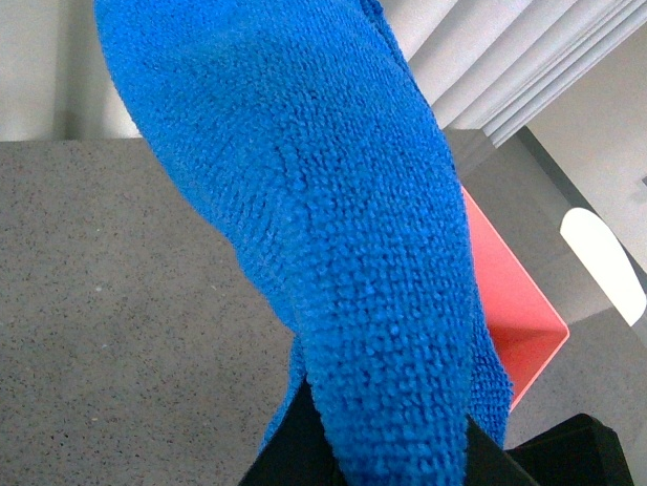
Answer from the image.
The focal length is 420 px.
The camera's distance to the point at [326, 268] comes out to 6.8 centimeters.
The point at [417, 448] has a depth from the camera of 6.1 centimeters.
In this image, the depth of the point at [519, 100] is roughly 107.0 centimeters.
The distance from the camera to the point at [36, 182] is 40.9 centimeters.
